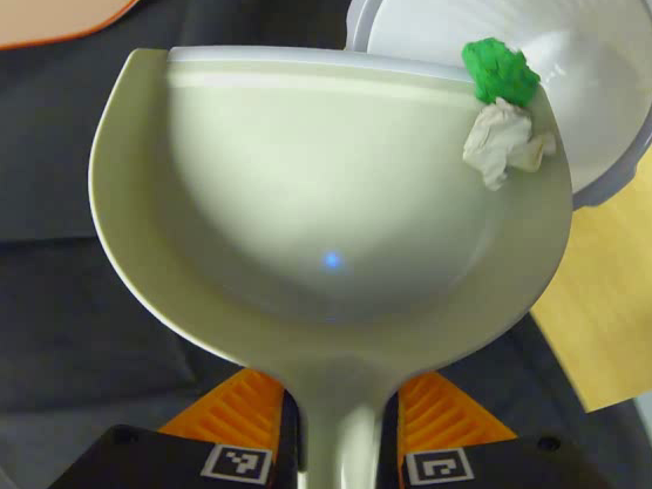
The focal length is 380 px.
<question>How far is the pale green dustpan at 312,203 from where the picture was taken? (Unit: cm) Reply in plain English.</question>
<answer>The estimated depth of the pale green dustpan at 312,203 from the camera is 16.0 centimeters.</answer>
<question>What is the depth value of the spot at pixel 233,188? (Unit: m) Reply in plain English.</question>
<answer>The depth of the spot at pixel 233,188 is 0.158 meters.</answer>
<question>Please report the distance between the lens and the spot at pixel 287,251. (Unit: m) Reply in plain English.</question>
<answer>Looking through the camera, the spot at pixel 287,251 is about 0.162 meters away.</answer>
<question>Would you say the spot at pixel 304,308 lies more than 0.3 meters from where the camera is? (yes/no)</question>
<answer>No</answer>
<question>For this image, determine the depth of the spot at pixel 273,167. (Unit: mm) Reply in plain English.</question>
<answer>The distance between the lens and the spot at pixel 273,167 is 157 millimeters.</answer>
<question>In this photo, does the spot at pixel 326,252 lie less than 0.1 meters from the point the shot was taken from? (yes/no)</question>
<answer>No</answer>
